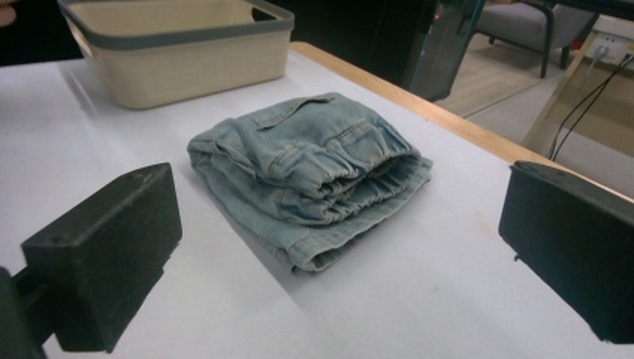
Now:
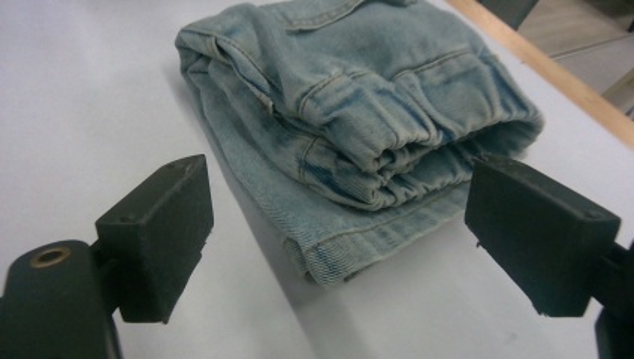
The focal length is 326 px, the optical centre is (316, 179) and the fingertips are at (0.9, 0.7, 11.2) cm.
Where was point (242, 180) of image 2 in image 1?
[243, 222]
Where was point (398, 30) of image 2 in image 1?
[323, 117]
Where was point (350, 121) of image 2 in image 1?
[300, 171]
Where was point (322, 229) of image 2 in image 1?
[296, 236]
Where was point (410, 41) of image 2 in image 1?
[330, 122]
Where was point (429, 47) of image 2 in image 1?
[342, 123]
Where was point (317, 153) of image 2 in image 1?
[287, 197]
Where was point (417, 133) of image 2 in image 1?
[341, 171]
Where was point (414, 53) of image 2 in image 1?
[335, 128]
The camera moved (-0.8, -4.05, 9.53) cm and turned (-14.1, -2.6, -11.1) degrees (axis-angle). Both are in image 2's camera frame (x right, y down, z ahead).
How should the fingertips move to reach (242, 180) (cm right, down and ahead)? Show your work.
In image 1: (243, 222)
Lens distortion: small
With the camera's turn undone = (243, 222) rotated by (14.1, 2.6, 11.1) degrees = (259, 128)
Parallax in y = 128 − 180 = -52 px
Pixels from centre = 128 − 179 = -51 px
Depth = (focal length × move down − pixels from centre × move ahead) / parallax = (326 × (-4.05) − (-51) × 9.53) / (-52) = (-1320.3 − (-486.03)) / (-52) = -834.27 / (-52) = 16.0 cm
Right of the camera = (x − centre x) × depth / focal length = (242 − 316) × 16.0 / 326 = -3.6 cm
Down from the camera = (y − centre y) × depth / focal length = (180 − 179) × 16.0 / 326 = 0.0 cm
From the fingertips = (right, down, depth) − fingertips = (-3.6, 0.0, 16.0) − (0.9, 0.7, 11.2) = (-4.5, -0.7, 4.8) cm
Between the fingers? no
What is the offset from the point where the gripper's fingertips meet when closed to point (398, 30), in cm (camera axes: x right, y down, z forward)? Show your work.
In image 1: (323, 117)
Lens distortion: small
With the camera's turn undone = (323, 117) rotated by (14.1, 2.6, 11.1) degrees = (360, 32)
Parallax in x = 360 − 398 = -38 px
Pixels from centre = 360 − 316 = 44 px
Depth = (focal length × move right − pixels from centre × move ahead) / parallax = (326 × (-0.8) − 44 × 9.53) / (-38) = (-260.8 − 419.32) / (-38) = -680.12 / (-38) = 17.9 cm
Right of the camera = (x − centre x) × depth / focal length = (398 − 316) × 17.9 / 326 = 4.5 cm
Down from the camera = (y − centre y) × depth / focal length = (30 − 179) × 17.9 / 326 = -8.2 cm
From the fingertips = (right, down, depth) − fingertips = (4.5, -8.2, 17.9) − (0.9, 0.7, 11.2) = (3.6, -8.9, 6.7) cm
Between the fingers? no
